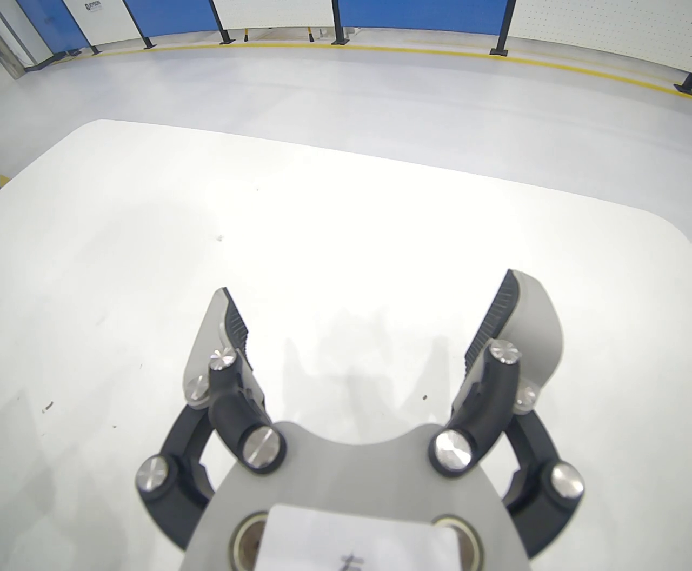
- How much more distant than the spot at pixel 81,274 is the spot at pixel 133,58?
- 112 inches
- Find which of the spot at pixel 368,131 and the spot at pixel 513,304 lies farther from the camera.
- The spot at pixel 368,131
- Distance of the spot at pixel 324,424 from the lens?
- 7 inches
- Which is closer to where the photo was taken from, the spot at pixel 490,259 or the spot at pixel 621,130?
- The spot at pixel 490,259
- Not the pixel distance, the real one: how far is the spot at pixel 513,304 from the spot at pixel 133,58?
- 203 inches
